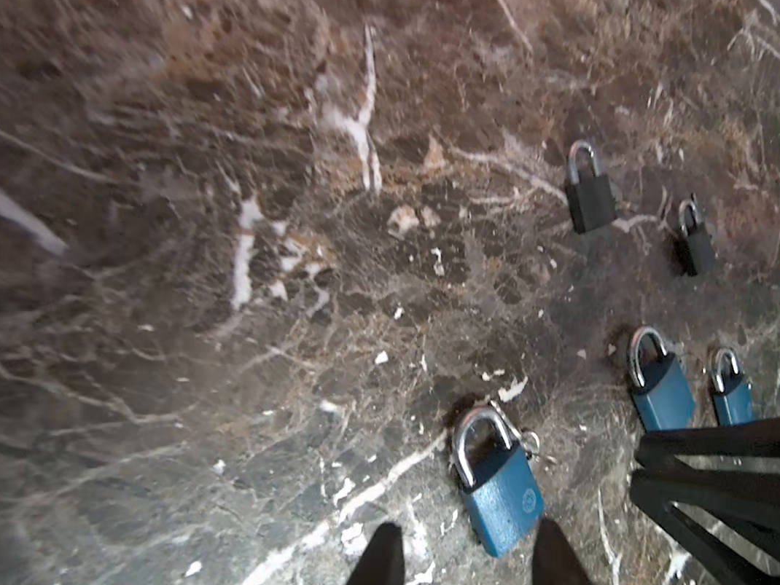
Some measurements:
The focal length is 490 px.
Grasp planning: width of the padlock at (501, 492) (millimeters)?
37 millimeters.
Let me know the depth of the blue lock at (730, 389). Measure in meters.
0.373 meters.
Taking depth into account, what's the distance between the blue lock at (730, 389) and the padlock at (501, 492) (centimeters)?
23.4 centimeters.
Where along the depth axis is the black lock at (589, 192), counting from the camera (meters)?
0.293 meters.
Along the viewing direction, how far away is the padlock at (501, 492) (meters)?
0.232 meters.
